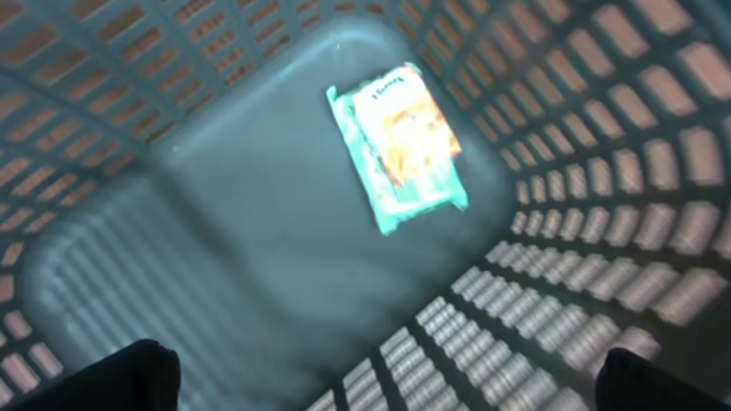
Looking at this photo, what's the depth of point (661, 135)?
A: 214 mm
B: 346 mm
A
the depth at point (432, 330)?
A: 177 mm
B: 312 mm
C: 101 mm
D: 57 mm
B
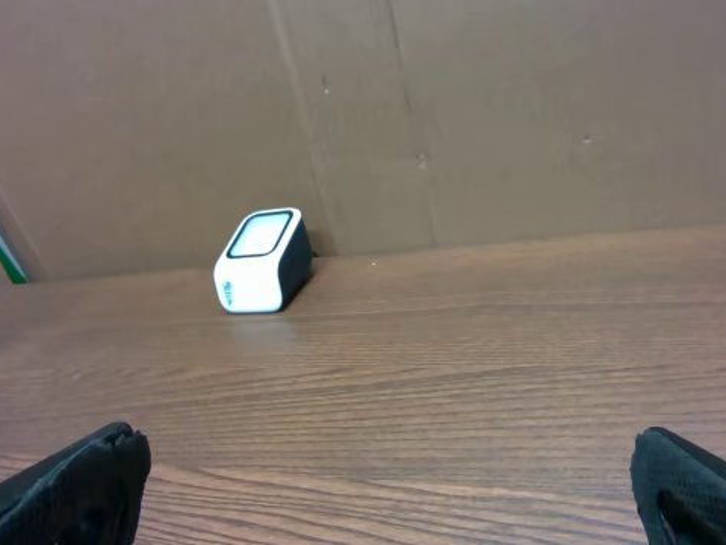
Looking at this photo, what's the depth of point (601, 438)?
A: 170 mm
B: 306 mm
B
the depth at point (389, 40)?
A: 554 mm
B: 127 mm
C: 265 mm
A
